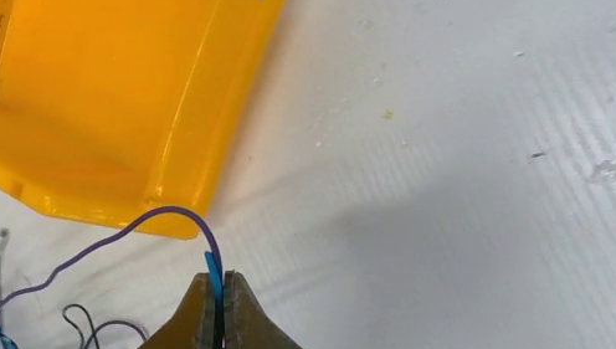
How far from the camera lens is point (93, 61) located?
27.4cm

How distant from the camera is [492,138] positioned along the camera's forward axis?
0.221 metres

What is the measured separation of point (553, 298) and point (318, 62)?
13.3 cm

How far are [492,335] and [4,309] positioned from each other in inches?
10.66

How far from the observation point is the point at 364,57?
23.5 centimetres

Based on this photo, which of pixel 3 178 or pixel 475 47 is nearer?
pixel 3 178

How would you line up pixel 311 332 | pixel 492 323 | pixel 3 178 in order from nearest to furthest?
pixel 3 178, pixel 492 323, pixel 311 332

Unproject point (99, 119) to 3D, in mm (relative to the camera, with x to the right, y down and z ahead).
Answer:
(-112, -30, 273)

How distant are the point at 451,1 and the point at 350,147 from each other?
68mm

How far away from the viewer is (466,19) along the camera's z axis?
8.80 inches

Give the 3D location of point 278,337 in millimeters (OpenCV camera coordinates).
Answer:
(-6, 29, 94)

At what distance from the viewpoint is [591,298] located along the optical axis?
0.694 ft

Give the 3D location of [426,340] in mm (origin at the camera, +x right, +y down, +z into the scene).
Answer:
(48, 69, 228)

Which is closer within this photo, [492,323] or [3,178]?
[3,178]

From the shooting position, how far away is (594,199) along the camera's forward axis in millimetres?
211

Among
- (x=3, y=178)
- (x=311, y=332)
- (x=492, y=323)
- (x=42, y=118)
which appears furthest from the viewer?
(x=42, y=118)

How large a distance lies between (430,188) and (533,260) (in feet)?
0.153

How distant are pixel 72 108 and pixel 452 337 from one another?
0.220 meters

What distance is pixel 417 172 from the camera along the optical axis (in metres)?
0.229

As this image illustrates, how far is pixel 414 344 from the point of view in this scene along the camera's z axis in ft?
0.754

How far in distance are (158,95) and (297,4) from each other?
0.080 meters

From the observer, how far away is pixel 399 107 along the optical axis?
0.757 ft

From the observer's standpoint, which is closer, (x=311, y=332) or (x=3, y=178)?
(x=3, y=178)
